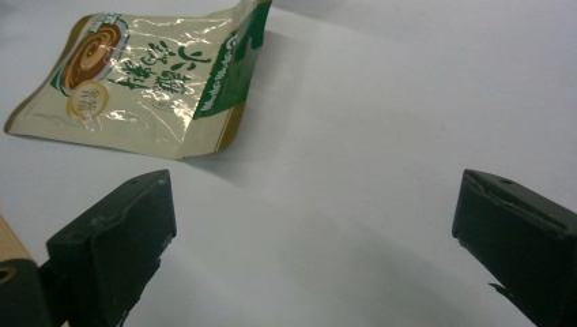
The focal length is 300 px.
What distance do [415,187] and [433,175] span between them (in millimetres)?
12

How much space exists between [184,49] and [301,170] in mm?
128

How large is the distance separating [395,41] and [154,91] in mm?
162

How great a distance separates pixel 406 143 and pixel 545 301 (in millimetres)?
103

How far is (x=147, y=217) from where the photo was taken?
0.246 ft

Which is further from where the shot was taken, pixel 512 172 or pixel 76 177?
pixel 76 177

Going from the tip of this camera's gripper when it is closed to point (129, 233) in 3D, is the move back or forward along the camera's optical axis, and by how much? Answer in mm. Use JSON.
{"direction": "back", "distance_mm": 44}

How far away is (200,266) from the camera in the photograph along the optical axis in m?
0.137

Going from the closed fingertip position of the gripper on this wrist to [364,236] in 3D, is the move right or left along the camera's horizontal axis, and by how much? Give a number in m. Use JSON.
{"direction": "right", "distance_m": 0.026}

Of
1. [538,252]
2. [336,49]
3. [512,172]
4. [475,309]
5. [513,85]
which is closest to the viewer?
[538,252]

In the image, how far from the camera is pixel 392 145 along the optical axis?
0.517 ft

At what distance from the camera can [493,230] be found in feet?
0.245

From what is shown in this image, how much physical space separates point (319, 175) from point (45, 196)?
0.155m

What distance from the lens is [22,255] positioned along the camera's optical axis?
14.9cm

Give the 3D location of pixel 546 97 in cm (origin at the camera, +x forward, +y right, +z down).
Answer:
(16.1, 14.2, -3.6)

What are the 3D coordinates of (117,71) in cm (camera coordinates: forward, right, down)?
(19.7, -11.4, -6.1)

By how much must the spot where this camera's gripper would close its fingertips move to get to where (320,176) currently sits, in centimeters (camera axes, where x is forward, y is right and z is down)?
(4.1, 0.8, 0.0)

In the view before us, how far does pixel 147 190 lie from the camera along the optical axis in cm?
7.7

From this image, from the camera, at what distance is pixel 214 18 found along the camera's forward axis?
0.731ft

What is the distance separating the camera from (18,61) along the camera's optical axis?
0.240 m

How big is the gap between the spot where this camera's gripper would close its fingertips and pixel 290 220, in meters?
0.038

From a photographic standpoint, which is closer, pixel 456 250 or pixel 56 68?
pixel 456 250

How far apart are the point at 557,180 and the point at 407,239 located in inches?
3.03

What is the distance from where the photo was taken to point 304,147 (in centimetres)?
16.3

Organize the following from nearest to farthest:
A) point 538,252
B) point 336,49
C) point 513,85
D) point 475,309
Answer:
point 538,252, point 475,309, point 513,85, point 336,49

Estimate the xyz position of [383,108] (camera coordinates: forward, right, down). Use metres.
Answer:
(0.171, 0.055, -0.032)
